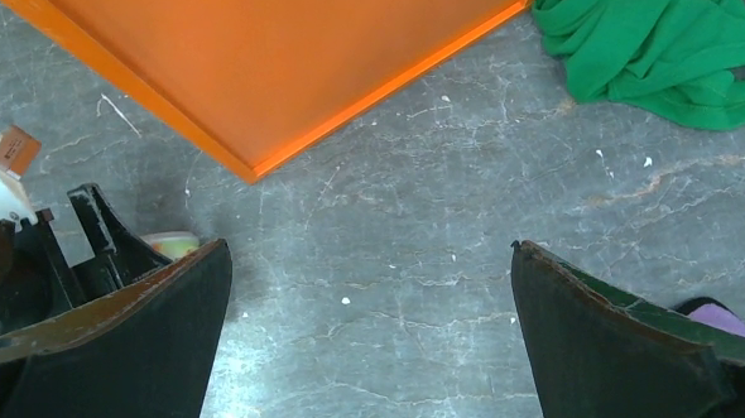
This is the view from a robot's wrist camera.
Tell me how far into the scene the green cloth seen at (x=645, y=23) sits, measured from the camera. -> Roughly 41.7 cm
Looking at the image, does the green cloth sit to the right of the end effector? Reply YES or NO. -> YES
